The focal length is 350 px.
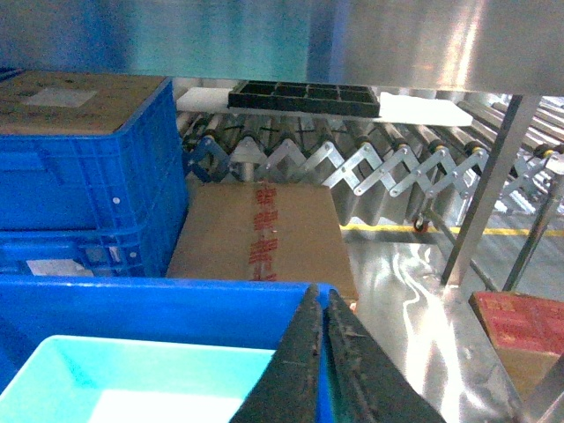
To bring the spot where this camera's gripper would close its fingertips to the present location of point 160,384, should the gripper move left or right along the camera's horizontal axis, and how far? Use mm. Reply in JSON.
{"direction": "left", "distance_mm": 178}

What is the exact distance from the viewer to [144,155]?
0.593m

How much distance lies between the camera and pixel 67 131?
49.1cm

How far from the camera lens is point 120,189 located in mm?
535

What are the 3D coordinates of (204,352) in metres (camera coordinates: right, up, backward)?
(-0.101, -0.165, -0.429)

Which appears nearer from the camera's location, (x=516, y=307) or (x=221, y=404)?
(x=221, y=404)

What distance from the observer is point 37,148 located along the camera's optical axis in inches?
19.14

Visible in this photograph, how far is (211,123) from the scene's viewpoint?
108.5 cm

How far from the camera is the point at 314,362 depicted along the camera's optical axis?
0.294 feet

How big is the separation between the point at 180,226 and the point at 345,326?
0.798m

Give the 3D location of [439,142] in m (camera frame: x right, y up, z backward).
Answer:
(0.438, 0.219, -1.019)

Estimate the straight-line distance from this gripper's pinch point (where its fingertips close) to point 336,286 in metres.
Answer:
0.606

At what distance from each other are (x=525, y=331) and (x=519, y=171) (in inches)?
18.31

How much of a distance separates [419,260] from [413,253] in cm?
3.2

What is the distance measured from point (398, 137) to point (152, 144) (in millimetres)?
717

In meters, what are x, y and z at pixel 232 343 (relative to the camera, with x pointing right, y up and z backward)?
(-0.075, -0.168, -0.473)

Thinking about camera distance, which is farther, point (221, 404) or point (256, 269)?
point (256, 269)

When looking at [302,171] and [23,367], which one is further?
[302,171]

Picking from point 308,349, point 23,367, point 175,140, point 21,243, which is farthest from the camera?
point 175,140

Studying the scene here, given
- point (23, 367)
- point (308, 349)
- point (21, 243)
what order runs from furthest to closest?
point (21, 243)
point (23, 367)
point (308, 349)

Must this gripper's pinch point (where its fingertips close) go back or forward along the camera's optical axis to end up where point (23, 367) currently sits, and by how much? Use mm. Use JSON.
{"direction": "forward", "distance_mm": 295}

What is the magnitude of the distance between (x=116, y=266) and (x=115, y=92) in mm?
343

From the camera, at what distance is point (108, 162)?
510mm

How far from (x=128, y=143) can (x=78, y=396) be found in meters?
0.358

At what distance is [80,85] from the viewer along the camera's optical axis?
704 millimetres

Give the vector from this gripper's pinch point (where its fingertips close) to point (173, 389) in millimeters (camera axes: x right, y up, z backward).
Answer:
(-163, -208, -369)

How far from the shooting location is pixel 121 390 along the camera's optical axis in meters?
0.477
